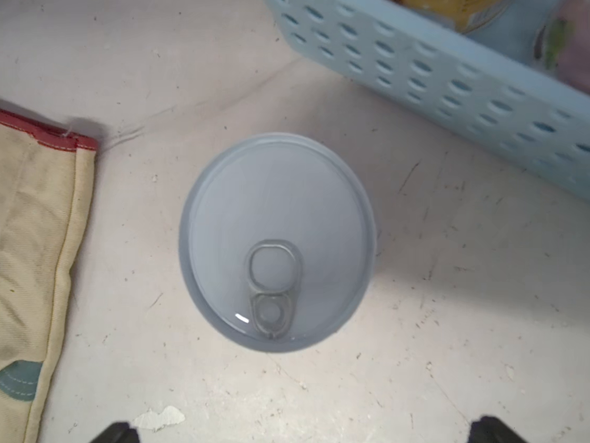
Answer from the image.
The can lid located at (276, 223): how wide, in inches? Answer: 3.0 inches
